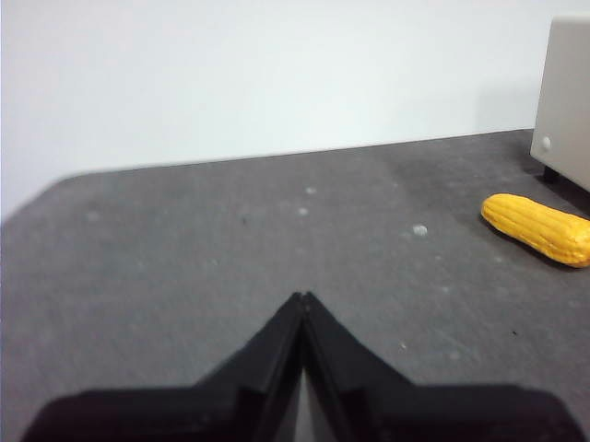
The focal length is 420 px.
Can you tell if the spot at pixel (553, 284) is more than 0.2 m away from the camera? Yes.
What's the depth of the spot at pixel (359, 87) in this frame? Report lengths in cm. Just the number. 73.3
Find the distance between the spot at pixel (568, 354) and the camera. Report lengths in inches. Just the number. 11.5
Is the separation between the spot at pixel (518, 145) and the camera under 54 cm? No.
